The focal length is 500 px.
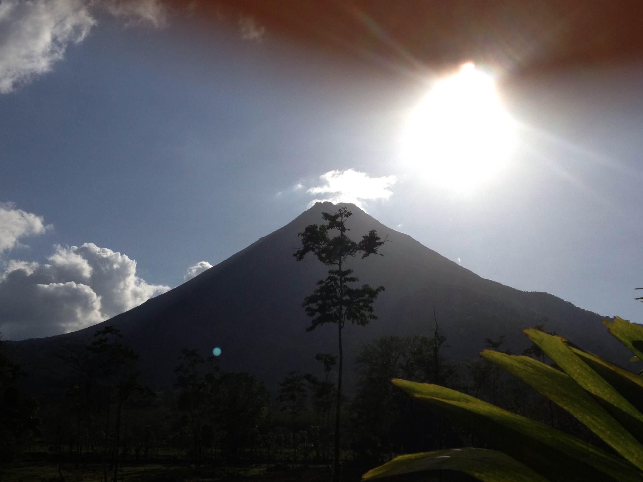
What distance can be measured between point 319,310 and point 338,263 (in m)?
2.08

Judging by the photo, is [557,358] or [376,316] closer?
[557,358]

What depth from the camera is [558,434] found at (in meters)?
0.83

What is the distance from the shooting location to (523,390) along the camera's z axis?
41.4 metres

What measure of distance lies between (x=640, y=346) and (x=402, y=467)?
0.50m

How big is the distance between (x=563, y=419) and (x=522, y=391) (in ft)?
33.3

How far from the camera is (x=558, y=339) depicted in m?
0.96

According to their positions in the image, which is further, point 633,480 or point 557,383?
point 557,383

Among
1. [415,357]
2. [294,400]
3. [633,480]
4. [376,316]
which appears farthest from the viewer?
[294,400]

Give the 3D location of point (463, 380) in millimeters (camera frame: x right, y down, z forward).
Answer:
(21175, 20714, 74125)

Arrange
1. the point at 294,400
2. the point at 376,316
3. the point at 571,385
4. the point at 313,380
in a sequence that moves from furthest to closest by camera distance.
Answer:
1. the point at 294,400
2. the point at 313,380
3. the point at 376,316
4. the point at 571,385

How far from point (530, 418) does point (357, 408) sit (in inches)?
1914

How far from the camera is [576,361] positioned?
34.6 inches

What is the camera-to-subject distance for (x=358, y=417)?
45.7m

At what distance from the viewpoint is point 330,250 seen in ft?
68.0

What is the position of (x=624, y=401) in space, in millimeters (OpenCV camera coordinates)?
(507, 268, 833)

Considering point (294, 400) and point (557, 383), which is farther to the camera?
point (294, 400)

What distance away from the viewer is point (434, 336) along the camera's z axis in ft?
85.1

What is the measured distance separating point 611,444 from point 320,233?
1981 centimetres

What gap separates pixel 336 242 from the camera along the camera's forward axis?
68.6 ft

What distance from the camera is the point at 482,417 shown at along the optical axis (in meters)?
0.79

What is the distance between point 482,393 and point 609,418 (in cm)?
5392

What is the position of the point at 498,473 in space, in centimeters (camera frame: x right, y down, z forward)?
(26, 34, 74)
